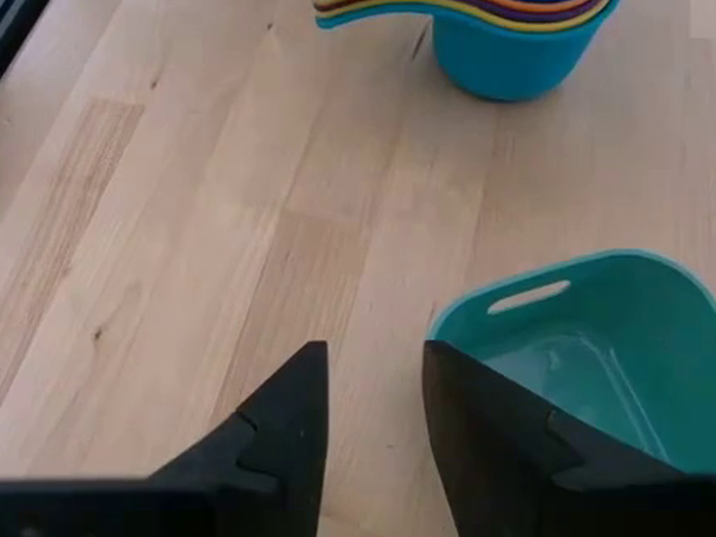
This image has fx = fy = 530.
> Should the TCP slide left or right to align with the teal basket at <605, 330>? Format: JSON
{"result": "right"}
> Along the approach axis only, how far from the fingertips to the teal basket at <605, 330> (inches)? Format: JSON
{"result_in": 4.2}
